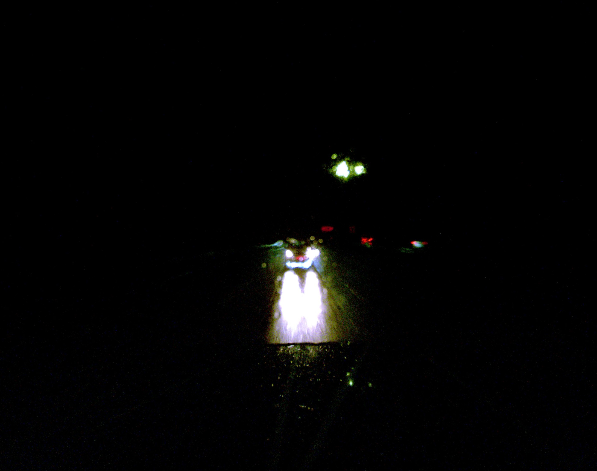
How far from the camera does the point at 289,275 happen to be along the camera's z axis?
10.9 meters

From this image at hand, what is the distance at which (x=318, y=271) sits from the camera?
10.1 m

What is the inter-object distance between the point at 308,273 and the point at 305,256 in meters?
2.03

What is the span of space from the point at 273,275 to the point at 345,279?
322cm

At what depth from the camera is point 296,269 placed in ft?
36.0

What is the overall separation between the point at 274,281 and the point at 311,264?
4.15 metres

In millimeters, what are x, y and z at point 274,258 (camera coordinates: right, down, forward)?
(-2035, 1669, 16765)

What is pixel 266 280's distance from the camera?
8.28m

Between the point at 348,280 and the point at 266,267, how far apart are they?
528cm

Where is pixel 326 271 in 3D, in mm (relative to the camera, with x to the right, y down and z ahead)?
(1291, 1606, 10134)

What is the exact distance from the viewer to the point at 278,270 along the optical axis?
10849 millimetres

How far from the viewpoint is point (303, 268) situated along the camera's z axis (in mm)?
11030

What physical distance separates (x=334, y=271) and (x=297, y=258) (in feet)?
7.17

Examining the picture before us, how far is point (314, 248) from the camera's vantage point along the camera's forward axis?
12286 mm

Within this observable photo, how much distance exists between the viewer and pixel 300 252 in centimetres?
1178

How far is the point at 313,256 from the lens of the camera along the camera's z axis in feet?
38.8

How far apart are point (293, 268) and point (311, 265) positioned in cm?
134

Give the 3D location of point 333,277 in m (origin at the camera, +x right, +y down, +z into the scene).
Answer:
(1.39, 1.62, 8.62)
